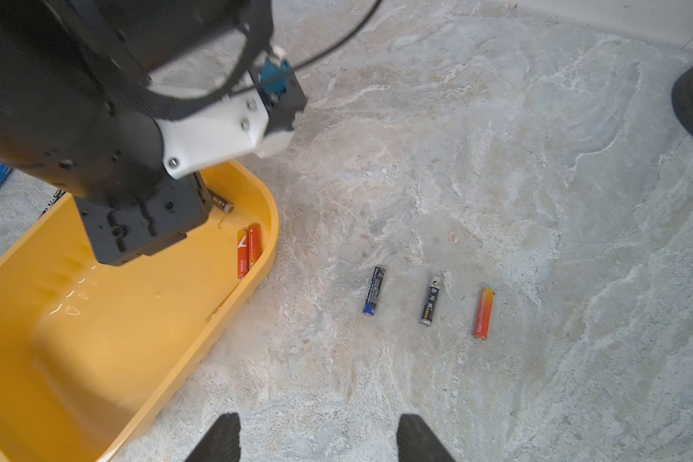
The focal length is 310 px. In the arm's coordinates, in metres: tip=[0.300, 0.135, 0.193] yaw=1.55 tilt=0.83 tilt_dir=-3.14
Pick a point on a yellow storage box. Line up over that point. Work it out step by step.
Yellow storage box: pixel (74, 342)
Spot straight below the gripper: (326, 395)
Offset right in the picture ≈ -0.231 m
Offset up in the picture ≈ 0.040 m
Picture right, in the arm's axes = (cos(yaw), sin(yaw)) = (cos(1.55), sin(1.55)) = (0.021, 1.000)
Picture up, in the arm's axes = (-sin(yaw), cos(yaw)) = (-1.000, 0.021)
Move = offset right * picture right + offset up * picture up = -0.231 * (0.021, 1.000) + 0.040 * (-1.000, 0.021) = (-0.045, -0.230) m
New position = tip + move = (0.300, 0.135) + (-0.045, -0.230) = (0.255, -0.095) m
Distance to move = sqrt((-0.045)^2 + (-0.230)^2) = 0.234 m
Lined up before the move (within 0.02 m)? 0.234 >= 0.02, so no
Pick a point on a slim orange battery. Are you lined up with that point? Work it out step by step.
Slim orange battery: pixel (252, 236)
Spot straight below the gripper: (326, 395)
Offset right in the picture ≈ -0.071 m
Offset up in the picture ≈ 0.133 m
Picture right, in the arm's axes = (cos(yaw), sin(yaw)) = (cos(1.55), sin(1.55)) = (0.021, 1.000)
Picture up, in the arm's axes = (-sin(yaw), cos(yaw)) = (-1.000, 0.021)
Move = offset right * picture right + offset up * picture up = -0.071 * (0.021, 1.000) + 0.133 * (-1.000, 0.021) = (-0.134, -0.068) m
New position = tip + move = (0.300, 0.135) + (-0.134, -0.068) = (0.166, 0.067) m
Distance to move = sqrt((-0.134)^2 + (-0.068)^2) = 0.150 m
Lined up (within 0.02 m)? 0.150 >= 0.02, so no
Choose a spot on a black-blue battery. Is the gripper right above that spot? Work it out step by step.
Black-blue battery: pixel (369, 309)
Spot straight below the gripper: (326, 395)
Offset right in the picture ≈ 0.040 m
Offset up in the picture ≈ 0.067 m
Picture right, in the arm's axes = (cos(yaw), sin(yaw)) = (cos(1.55), sin(1.55)) = (0.021, 1.000)
Picture up, in the arm's axes = (-sin(yaw), cos(yaw)) = (-1.000, 0.021)
Move = offset right * picture right + offset up * picture up = 0.040 * (0.021, 1.000) + 0.067 * (-1.000, 0.021) = (-0.066, 0.041) m
New position = tip + move = (0.300, 0.135) + (-0.066, 0.041) = (0.234, 0.176) m
Distance to move = sqrt((-0.066)^2 + 0.041^2) = 0.078 m
Lined up (within 0.02 m)? 0.078 >= 0.02, so no
